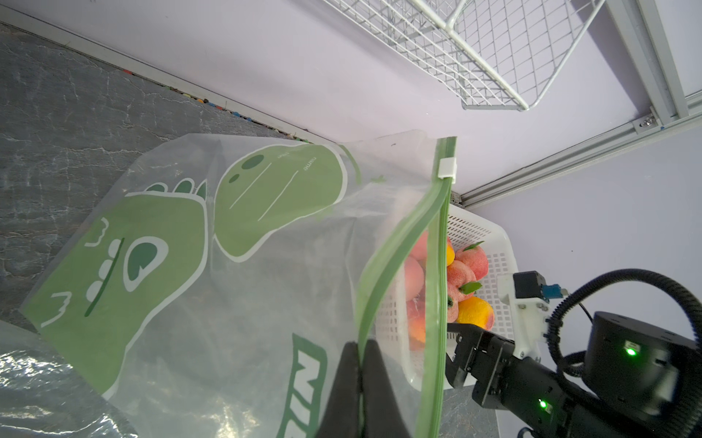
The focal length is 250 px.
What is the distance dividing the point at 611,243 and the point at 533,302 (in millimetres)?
370

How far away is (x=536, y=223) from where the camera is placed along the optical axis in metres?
0.58

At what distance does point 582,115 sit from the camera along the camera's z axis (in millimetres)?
445

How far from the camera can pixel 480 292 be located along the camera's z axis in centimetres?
53.4

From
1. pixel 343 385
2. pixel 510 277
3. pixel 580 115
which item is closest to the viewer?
pixel 343 385

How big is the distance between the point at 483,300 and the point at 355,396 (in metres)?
0.55

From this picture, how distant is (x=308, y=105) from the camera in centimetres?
42.6

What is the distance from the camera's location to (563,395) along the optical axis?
0.20 m

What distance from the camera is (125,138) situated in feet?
0.96

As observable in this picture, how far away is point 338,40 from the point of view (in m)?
0.33

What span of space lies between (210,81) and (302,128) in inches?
6.21

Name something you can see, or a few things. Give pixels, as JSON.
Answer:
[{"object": "green-printed zip-top bag", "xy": [189, 265]}]

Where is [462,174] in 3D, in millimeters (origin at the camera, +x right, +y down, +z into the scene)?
(274, -98, 621)

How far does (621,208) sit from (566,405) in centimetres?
46.4

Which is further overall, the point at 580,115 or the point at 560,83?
the point at 580,115

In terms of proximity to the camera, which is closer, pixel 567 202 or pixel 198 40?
pixel 198 40

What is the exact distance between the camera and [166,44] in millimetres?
336

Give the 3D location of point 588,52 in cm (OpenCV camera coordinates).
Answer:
(32.8, -21.4, 34.3)
